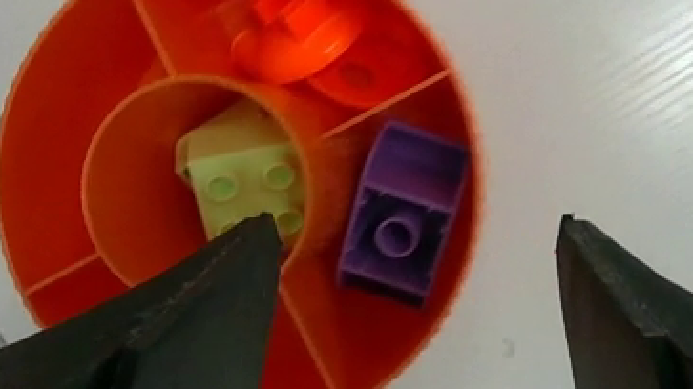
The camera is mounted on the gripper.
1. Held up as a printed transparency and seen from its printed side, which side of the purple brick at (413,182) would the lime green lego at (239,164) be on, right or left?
Left.
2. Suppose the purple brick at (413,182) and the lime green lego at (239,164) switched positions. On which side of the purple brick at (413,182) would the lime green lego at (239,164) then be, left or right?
Right.
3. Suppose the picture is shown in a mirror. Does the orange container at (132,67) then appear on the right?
Yes.
